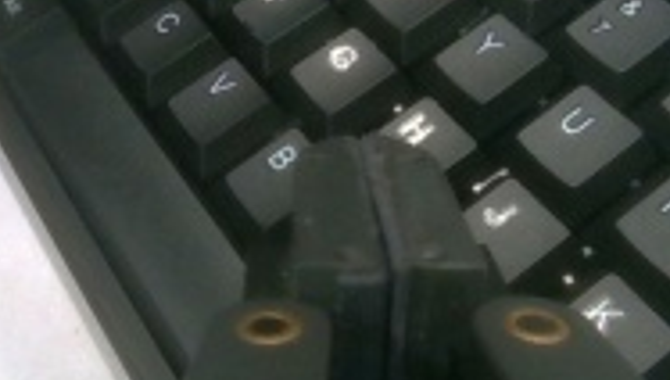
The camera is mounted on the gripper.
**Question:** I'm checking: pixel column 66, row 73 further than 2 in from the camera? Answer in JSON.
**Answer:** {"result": true}

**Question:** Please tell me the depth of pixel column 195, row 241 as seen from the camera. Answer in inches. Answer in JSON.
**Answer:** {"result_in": 4.7}

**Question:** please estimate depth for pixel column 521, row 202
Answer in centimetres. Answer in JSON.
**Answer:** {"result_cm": 11.3}

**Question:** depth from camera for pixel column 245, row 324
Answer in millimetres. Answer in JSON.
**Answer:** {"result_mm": 69}

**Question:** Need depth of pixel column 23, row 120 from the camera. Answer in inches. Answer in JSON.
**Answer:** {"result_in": 5.5}

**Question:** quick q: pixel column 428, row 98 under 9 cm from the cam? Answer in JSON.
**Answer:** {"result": false}

